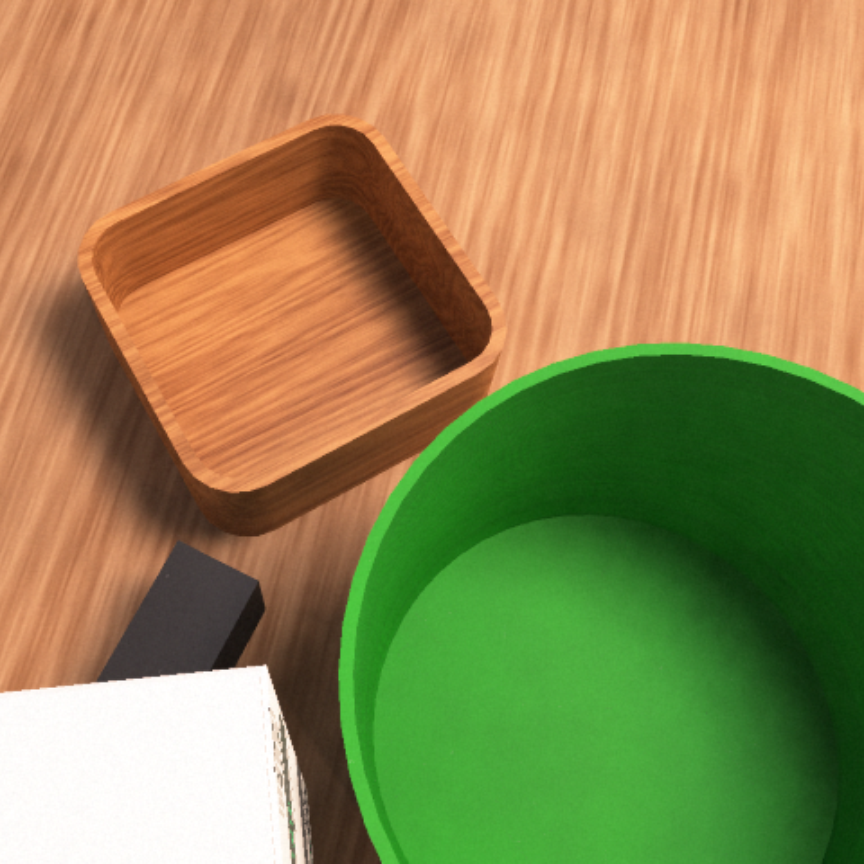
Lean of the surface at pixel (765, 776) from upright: 90°
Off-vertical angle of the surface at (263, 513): 0°
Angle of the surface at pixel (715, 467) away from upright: 5°
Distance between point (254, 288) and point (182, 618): 132 millimetres
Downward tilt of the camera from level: 68°
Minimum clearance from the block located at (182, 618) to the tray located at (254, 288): 16 millimetres
